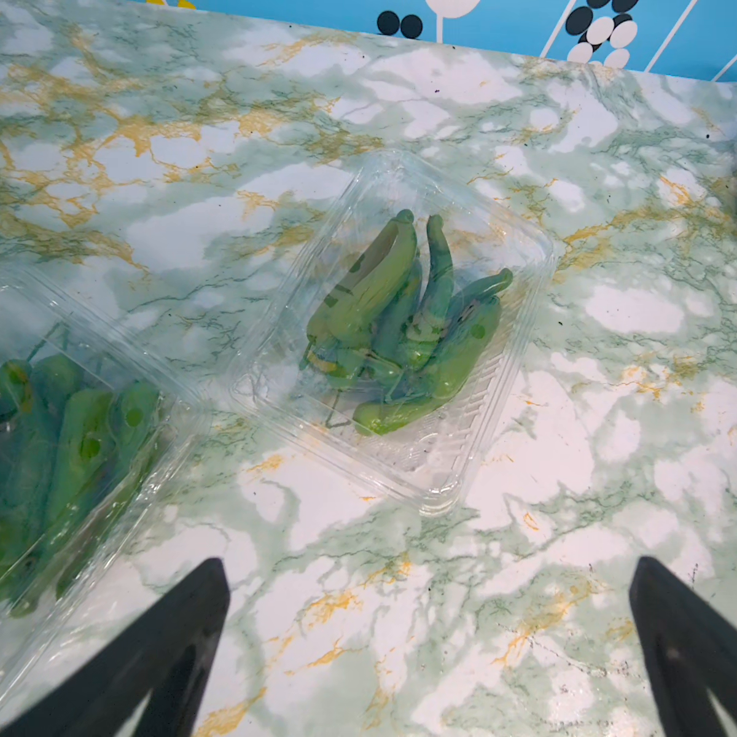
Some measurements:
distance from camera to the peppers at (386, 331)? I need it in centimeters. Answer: It's roughly 24.9 centimetres from the lens.
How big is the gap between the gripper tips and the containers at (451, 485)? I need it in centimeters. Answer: It measures 17.5 centimetres.
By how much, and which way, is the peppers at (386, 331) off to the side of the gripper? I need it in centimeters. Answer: For the peppers at (386, 331): 2.1 centimetres to the left.
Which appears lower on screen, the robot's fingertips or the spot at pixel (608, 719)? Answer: In the picture, the spot at pixel (608, 719) appears lower than the robot's fingertips.
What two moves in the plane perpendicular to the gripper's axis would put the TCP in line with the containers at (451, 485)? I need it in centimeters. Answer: The in-plane displacement from the gripper axis to the containers at (451, 485) amounts to 2.0 centimetres to the right and 10.7 centimetres down.
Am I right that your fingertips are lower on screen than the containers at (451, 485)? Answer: Yes.
